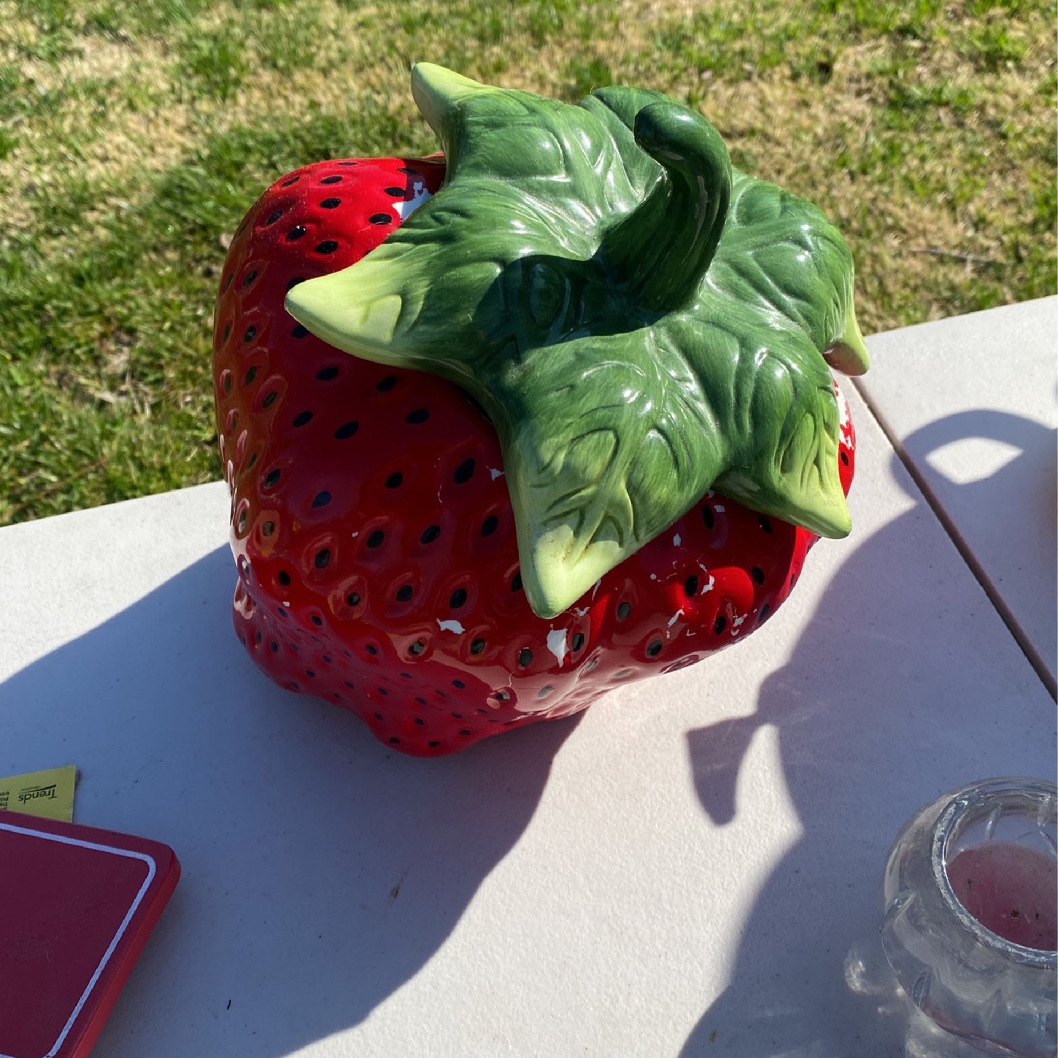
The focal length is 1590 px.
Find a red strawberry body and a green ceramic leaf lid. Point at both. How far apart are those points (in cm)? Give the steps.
Red strawberry body: at (425, 513), depth ≈ 53.2 cm
Green ceramic leaf lid: at (613, 320), depth ≈ 51.2 cm
Gap across the image ≈ 8.7 cm
Depth gap = 53.2 - 51.2 = 2.0 cm
Straight-line distance = sqrt(gap across the image^2 + depth gap^2) = sqrt(8.7^2 + 2.0^2) = 8.9 cm
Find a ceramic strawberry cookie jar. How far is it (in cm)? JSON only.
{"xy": [526, 408], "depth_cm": 49.6}
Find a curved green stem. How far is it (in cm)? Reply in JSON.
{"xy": [672, 211], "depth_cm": 49.9}
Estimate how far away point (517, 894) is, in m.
0.647
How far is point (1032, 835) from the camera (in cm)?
59.9
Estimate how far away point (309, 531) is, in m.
0.542
